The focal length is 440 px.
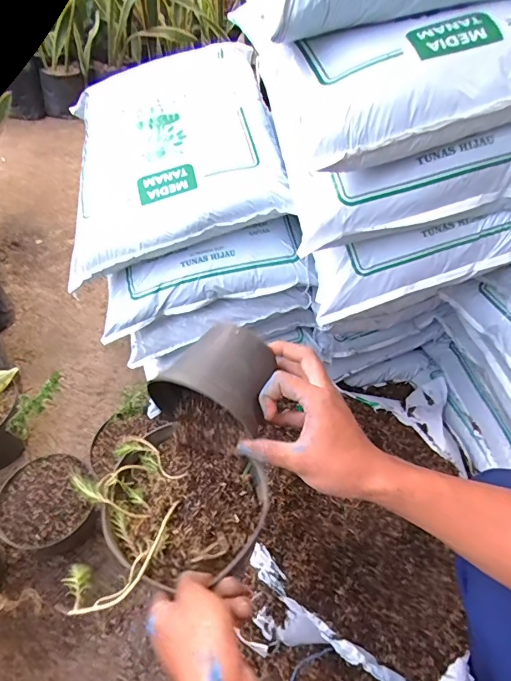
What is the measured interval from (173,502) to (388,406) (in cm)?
52.2

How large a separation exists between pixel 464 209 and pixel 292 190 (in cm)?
19.9

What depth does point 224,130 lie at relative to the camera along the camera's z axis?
612 mm

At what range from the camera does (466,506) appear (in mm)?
366

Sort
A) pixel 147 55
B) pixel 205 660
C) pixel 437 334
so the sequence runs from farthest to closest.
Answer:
pixel 147 55 → pixel 437 334 → pixel 205 660

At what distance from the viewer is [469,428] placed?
805 mm

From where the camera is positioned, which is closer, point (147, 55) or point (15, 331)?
point (15, 331)

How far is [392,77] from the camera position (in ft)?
1.29

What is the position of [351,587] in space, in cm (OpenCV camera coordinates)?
(13.1, 34.0, 60.2)

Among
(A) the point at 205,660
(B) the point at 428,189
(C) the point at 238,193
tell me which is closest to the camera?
(A) the point at 205,660

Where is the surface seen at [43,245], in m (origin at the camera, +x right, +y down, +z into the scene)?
(-0.611, -0.274, 1.261)

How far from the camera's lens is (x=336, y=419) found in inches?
15.50

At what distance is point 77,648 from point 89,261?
55.8 cm

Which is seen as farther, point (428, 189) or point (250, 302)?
point (250, 302)

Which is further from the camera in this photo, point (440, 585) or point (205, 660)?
point (440, 585)

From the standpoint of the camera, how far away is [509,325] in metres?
0.62

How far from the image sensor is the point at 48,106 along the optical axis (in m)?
1.81

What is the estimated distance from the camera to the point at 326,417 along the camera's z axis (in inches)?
15.35

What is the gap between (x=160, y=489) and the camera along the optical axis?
1.536 feet

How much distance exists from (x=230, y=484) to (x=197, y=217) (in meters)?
0.33

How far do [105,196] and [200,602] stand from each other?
49.1 centimetres

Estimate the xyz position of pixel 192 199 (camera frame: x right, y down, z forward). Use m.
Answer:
(-0.081, -0.181, 0.559)

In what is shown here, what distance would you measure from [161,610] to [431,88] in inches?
20.32
